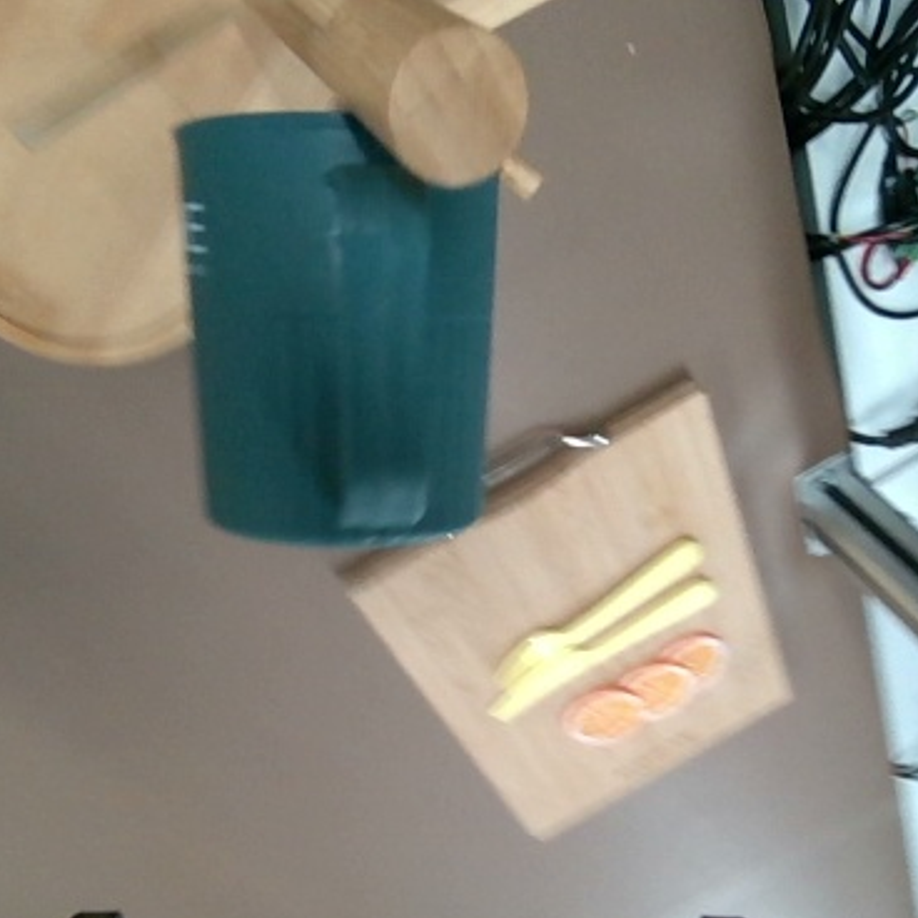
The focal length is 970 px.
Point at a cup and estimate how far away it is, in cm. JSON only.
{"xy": [340, 273], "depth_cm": 17.5}
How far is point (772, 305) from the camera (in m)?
0.562
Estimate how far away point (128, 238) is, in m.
0.414
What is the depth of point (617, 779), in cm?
78.3
